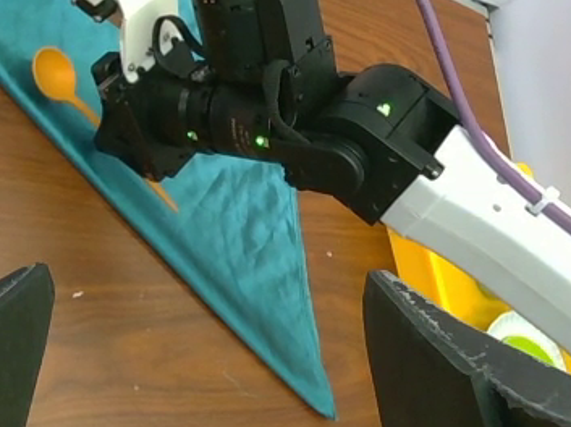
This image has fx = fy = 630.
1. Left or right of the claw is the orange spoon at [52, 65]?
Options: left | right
left
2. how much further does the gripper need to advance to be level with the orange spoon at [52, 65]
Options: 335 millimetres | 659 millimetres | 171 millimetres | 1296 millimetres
335 millimetres
